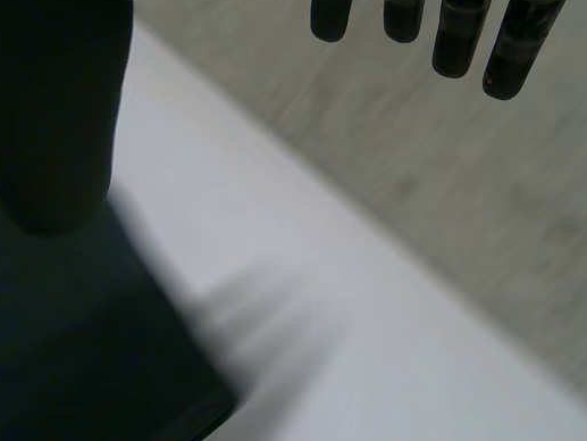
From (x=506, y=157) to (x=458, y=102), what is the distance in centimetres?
9.3

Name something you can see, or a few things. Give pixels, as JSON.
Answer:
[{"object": "shorts", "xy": [59, 360]}]

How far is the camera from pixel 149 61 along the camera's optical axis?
61.5 cm

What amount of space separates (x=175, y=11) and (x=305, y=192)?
39.0cm

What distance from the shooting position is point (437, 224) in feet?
1.985

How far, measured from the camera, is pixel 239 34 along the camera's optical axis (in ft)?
2.211

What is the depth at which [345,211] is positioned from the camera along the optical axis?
0.603 meters

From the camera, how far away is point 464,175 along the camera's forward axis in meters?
0.576

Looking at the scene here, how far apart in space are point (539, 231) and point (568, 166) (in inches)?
3.42

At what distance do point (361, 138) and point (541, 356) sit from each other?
37.8 cm

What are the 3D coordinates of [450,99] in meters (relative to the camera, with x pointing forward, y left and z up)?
(0.565, -0.204, 0.157)

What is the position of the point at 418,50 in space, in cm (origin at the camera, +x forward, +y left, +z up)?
(56.9, -16.4, 22.3)

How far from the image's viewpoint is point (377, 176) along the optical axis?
0.628 meters

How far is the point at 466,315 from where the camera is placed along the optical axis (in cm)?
56.5

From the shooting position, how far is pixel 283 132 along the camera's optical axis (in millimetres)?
676
